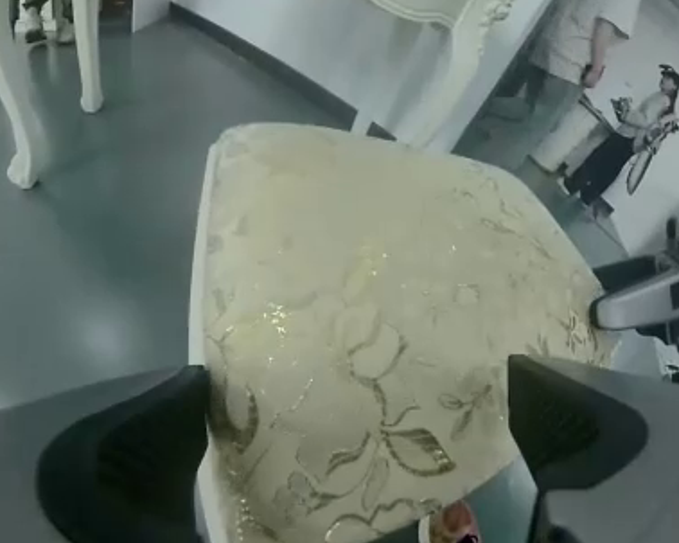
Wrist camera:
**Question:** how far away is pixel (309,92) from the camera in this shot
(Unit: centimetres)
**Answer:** Somewhere near 112.5cm.

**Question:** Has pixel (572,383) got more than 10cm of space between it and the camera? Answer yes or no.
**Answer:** no

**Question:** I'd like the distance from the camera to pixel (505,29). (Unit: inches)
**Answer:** Approximately 22.0in.

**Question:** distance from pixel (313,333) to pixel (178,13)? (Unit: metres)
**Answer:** Roughly 2.516m.

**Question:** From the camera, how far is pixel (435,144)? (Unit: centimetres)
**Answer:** Depth: 94.9cm.

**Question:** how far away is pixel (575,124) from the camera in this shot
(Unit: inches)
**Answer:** Depth: 69.0in.

